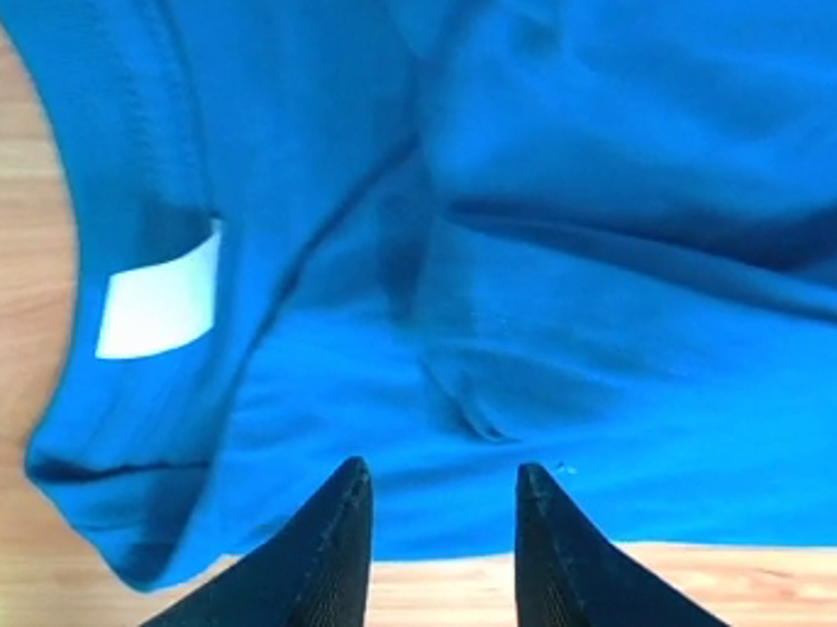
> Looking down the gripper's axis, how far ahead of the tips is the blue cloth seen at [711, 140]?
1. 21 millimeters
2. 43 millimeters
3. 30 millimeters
2
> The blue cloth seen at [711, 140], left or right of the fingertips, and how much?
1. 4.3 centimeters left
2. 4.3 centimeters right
2
